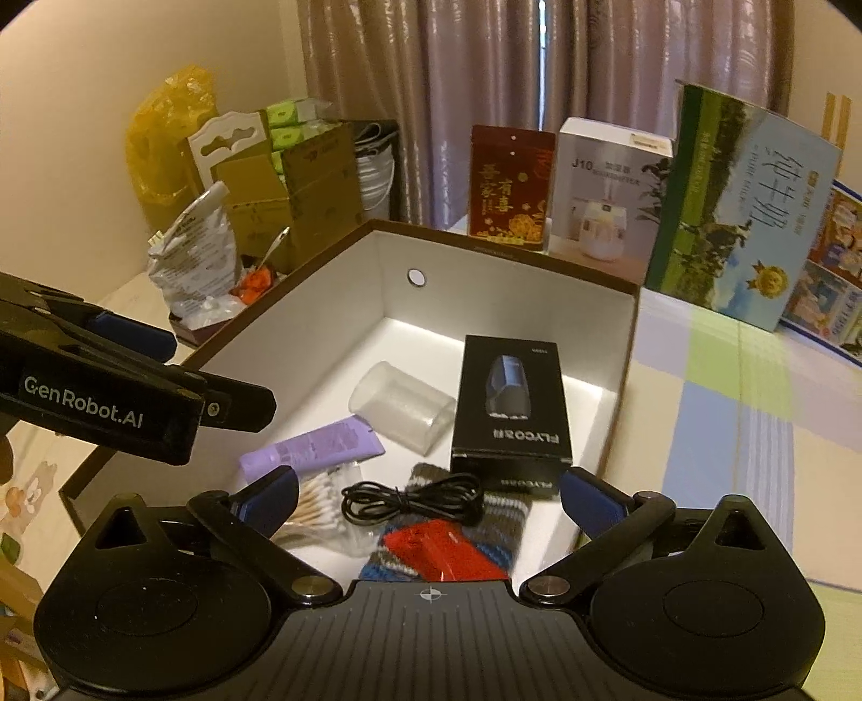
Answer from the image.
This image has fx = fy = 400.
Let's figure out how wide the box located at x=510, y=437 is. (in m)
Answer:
Roughly 0.08 m.
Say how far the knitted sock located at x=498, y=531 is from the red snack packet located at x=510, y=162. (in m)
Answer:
Roughly 0.41 m.
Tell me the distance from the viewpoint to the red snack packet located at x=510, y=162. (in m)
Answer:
Roughly 0.43 m.
